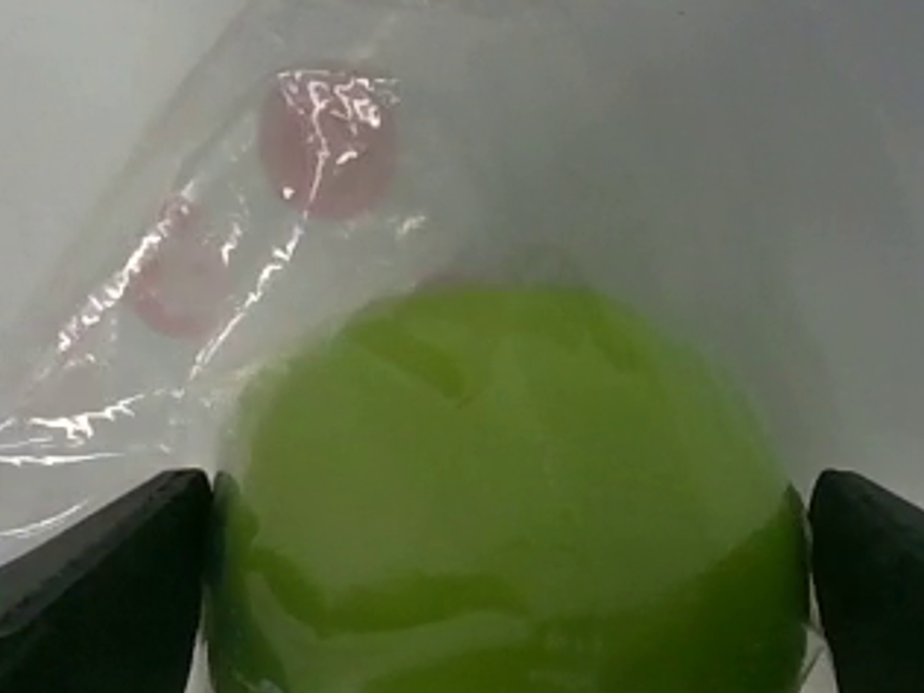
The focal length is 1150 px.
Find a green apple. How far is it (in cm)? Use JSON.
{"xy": [504, 618], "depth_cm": 12.5}
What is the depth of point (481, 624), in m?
0.125
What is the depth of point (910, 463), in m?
0.172
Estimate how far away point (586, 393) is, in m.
0.135
